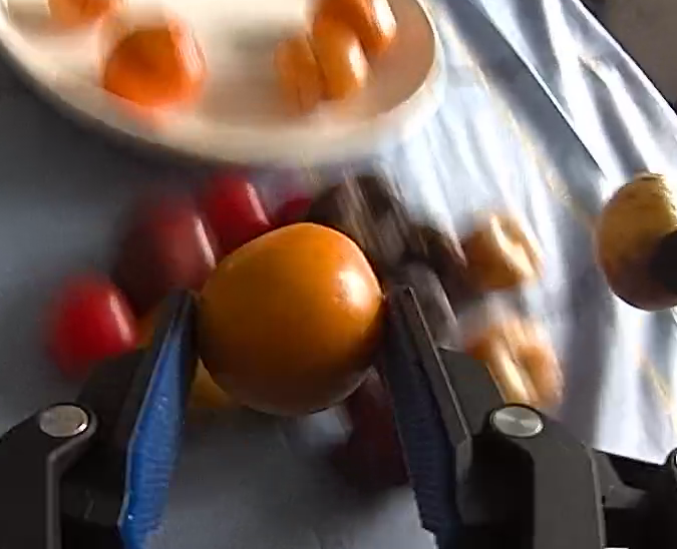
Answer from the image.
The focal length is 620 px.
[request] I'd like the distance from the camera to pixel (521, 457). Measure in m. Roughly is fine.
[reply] 0.08 metres
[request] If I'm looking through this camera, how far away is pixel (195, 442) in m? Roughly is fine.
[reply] 0.20 metres
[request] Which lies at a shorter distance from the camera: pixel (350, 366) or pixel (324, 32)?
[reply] Pixel (350, 366)
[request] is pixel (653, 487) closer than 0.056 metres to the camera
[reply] No
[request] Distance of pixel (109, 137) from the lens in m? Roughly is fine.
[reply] 0.25 metres
